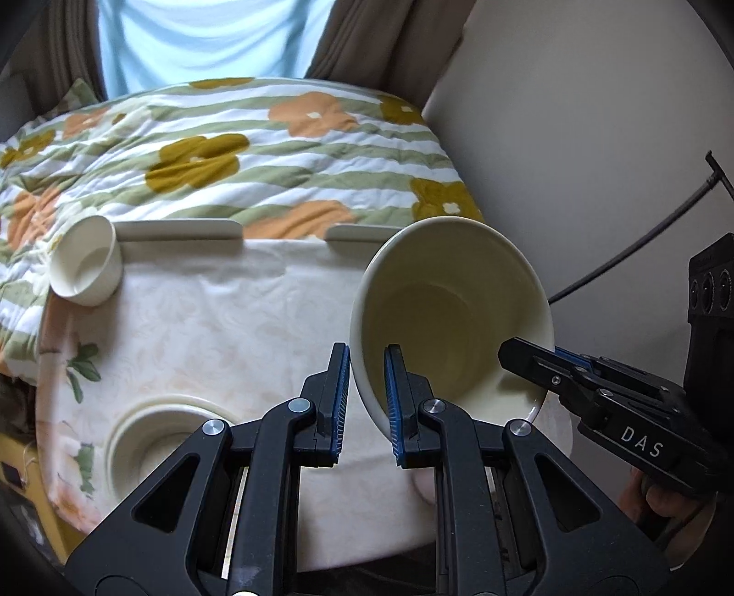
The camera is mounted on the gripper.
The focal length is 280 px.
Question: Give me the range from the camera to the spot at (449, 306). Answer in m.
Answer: Approximately 0.156 m.

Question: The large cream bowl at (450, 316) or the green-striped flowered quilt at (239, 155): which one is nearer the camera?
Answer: The large cream bowl, I think.

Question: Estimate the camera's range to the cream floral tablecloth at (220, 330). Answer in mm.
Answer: 255 mm, roughly.

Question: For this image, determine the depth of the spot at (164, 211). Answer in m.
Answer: Around 0.476 m.

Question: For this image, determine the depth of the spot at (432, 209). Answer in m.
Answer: It's 0.733 m away.

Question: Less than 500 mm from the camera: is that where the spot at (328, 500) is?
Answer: yes

